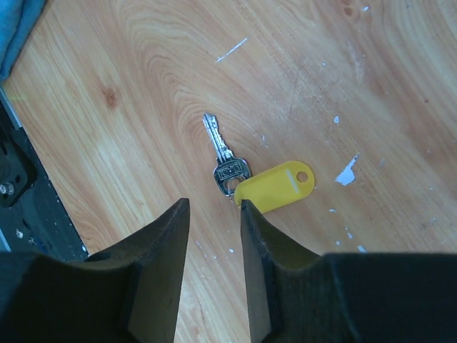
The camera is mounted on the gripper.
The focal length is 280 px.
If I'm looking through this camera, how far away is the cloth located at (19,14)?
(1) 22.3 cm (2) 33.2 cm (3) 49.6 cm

(1) 22.3 cm

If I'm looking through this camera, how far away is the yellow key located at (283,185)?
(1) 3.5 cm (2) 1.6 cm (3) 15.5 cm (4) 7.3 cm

(3) 15.5 cm

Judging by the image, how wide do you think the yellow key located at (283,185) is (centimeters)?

2.1 cm

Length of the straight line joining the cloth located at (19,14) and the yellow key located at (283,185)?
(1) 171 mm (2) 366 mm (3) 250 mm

(3) 250 mm

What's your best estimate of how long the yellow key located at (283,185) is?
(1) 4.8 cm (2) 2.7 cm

(1) 4.8 cm

